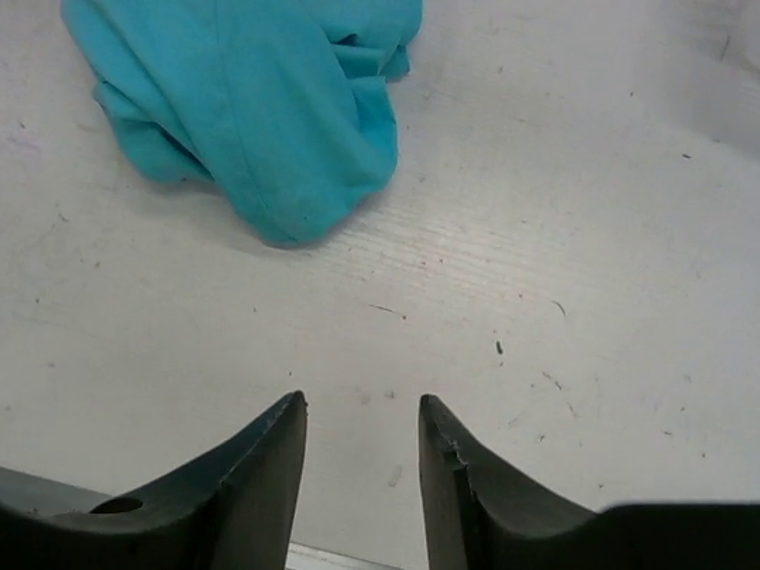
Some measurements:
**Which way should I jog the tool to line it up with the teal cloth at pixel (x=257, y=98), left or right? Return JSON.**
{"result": "left"}

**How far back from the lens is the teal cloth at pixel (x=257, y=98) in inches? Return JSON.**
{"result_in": 10.4}

